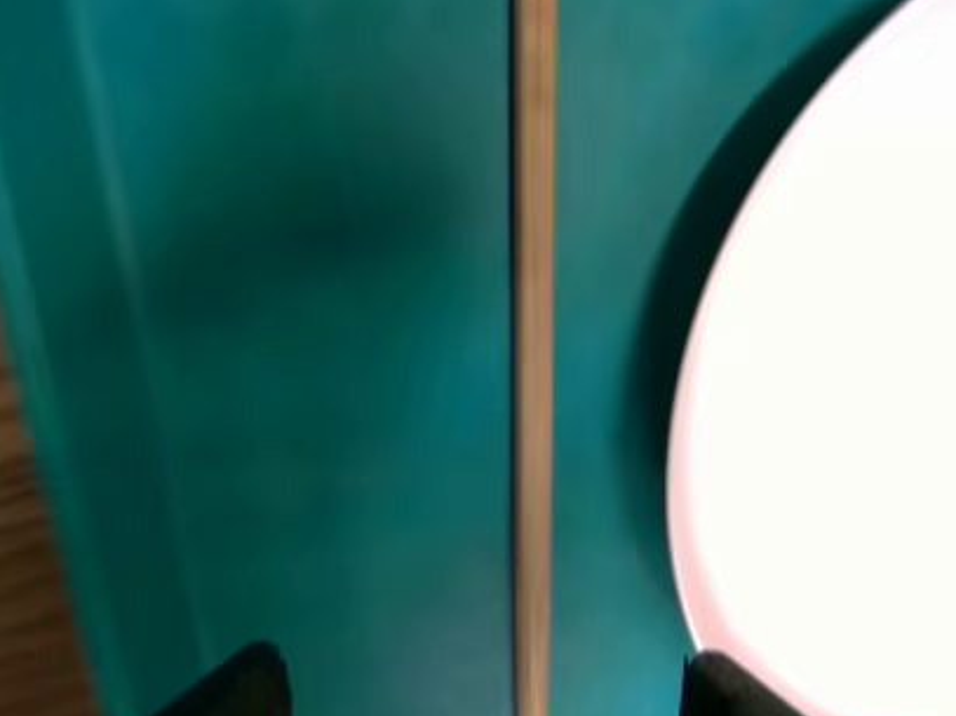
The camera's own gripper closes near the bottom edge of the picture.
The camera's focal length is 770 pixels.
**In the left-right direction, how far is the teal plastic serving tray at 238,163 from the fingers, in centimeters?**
left 4.3 centimeters

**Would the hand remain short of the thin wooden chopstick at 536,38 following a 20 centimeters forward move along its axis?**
no

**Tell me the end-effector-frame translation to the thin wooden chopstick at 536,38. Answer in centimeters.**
right 0.9 centimeters; up 7.2 centimeters; forward 7.4 centimeters

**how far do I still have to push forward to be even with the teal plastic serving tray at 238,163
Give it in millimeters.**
around 67 millimeters

